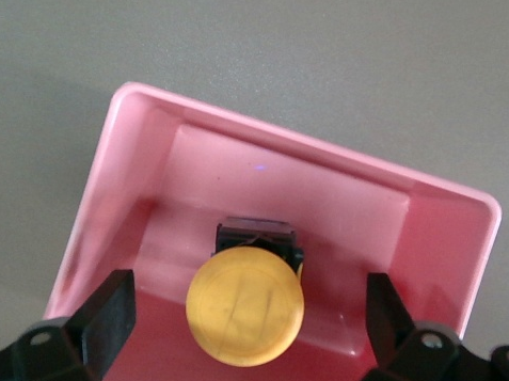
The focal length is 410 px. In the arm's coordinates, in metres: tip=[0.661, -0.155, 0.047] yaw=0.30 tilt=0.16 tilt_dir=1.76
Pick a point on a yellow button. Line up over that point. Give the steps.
Yellow button: pixel (244, 297)
Spot straight below the gripper: (255, 284)
Offset right in the image ≈ -0.002 m
Offset up in the image ≈ 0.007 m (measured in the arm's xy plane; from this camera angle, the point appears below the landing spot)
Image right, in the arm's axes = (cos(yaw), sin(yaw)) = (cos(0.30), sin(0.30)) = (0.955, 0.296)
Image up, in the arm's axes = (-sin(yaw), cos(yaw)) = (-0.296, 0.955)
Move = offset right × image right + offset up × image up = -0.002 × (0.955, 0.296) + 0.007 × (-0.296, 0.955) = (-0.004, 0.006) m
New position = tip + move = (0.661, -0.155) + (-0.004, 0.006) = (0.657, -0.149) m
Distance to move = √((-0.004)² + 0.006²) = 0.007 m
Lined up already (within 0.02 m)? 0.007 < 0.02, so yes
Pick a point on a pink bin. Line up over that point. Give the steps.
Pink bin: pixel (180, 163)
Spot straight below the gripper: (255, 284)
Offset right in the image ≈ -0.040 m
Offset up in the image ≈ 0.048 m
Image right, in the arm's axes = (cos(yaw), sin(yaw)) = (cos(0.30), sin(0.30)) = (0.955, 0.296)
Image up, in the arm's axes = (-sin(yaw), cos(yaw)) = (-0.296, 0.955)
Move = offset right × image right + offset up × image up = -0.040 × (0.955, 0.296) + 0.048 × (-0.296, 0.955) = (-0.052, 0.034) m
New position = tip + move = (0.661, -0.155) + (-0.052, 0.034) = (0.609, -0.121) m
Distance to move = √((-0.052)² + 0.034²) = 0.062 m
Lined up already (within 0.02 m)? 0.062 ≥ 0.02, so no
